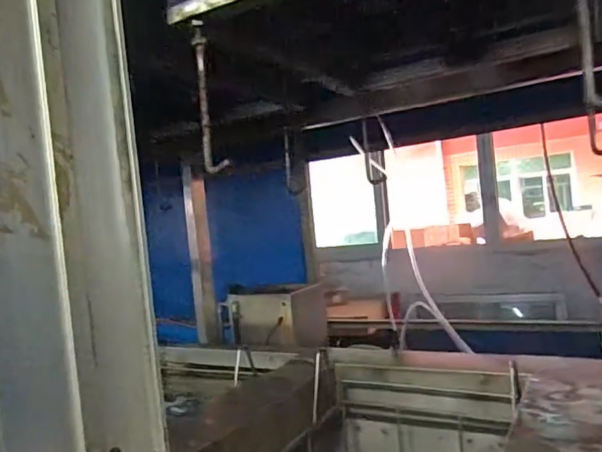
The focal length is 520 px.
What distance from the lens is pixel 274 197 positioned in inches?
89.53

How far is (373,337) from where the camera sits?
8.915 ft

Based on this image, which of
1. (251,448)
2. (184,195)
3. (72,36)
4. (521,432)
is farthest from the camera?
(184,195)

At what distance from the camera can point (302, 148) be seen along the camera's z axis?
229.8 cm

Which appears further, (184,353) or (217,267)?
(217,267)

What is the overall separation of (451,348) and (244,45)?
1.369m

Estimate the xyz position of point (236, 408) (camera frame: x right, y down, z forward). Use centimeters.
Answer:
(-15.7, 44.3, 127.1)

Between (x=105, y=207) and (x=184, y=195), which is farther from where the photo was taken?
(x=184, y=195)

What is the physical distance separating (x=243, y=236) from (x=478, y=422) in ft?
4.056

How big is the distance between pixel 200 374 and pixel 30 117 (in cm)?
163.6

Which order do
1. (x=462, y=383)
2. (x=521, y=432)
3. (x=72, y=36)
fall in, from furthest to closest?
1. (x=462, y=383)
2. (x=521, y=432)
3. (x=72, y=36)

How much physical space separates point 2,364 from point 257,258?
2059 mm

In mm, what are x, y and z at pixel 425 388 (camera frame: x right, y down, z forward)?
(341, 445, 1428)

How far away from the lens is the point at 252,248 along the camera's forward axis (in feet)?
7.407

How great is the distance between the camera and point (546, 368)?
1.307 metres

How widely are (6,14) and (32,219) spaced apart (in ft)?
0.300

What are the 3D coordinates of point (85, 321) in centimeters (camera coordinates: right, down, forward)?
(-10.4, 4.6, 25.2)

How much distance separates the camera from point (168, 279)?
1954 millimetres

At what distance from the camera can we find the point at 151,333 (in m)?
0.280

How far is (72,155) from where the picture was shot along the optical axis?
25.2 cm

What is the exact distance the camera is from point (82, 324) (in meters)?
0.250

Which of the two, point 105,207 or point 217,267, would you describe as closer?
point 105,207

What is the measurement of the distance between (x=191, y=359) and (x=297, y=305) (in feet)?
1.621
